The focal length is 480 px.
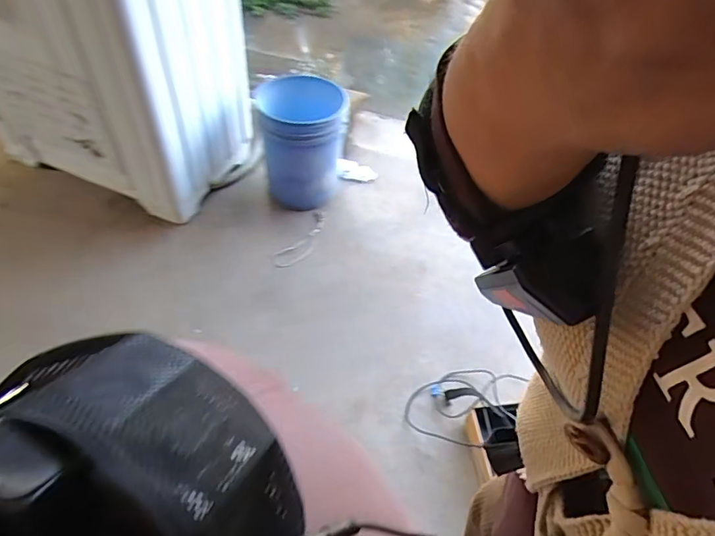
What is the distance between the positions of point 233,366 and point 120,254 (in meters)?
0.56

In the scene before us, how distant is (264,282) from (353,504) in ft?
2.27

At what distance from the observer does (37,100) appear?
1.51 meters

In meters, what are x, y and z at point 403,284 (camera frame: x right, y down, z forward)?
(0.149, 0.052, 1.566)

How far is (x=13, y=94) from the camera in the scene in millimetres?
1553

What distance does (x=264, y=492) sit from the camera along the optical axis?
27.8 cm

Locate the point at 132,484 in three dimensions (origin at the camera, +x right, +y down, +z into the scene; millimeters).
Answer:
(-107, 103, 230)

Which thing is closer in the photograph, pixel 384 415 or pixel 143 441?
pixel 143 441

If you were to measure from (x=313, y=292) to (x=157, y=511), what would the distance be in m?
1.28

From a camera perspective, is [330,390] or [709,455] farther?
[330,390]

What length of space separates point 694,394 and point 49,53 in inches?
62.87

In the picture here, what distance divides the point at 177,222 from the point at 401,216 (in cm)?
82.0

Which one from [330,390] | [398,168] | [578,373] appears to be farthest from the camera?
[398,168]

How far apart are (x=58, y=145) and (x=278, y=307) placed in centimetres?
97.1

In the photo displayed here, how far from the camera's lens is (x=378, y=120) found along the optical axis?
2.28 m

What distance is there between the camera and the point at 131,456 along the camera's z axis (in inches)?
9.39

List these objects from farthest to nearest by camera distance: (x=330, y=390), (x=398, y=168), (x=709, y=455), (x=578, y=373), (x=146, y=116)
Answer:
(x=398, y=168) → (x=146, y=116) → (x=330, y=390) → (x=578, y=373) → (x=709, y=455)

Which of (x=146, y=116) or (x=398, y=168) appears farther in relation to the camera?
(x=398, y=168)

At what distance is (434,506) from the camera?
1117 millimetres

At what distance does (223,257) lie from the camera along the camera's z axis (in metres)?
1.59

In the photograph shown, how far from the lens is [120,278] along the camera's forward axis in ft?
4.66

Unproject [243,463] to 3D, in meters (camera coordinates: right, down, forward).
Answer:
(-0.063, 0.108, 0.266)

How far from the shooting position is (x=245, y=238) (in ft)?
5.44
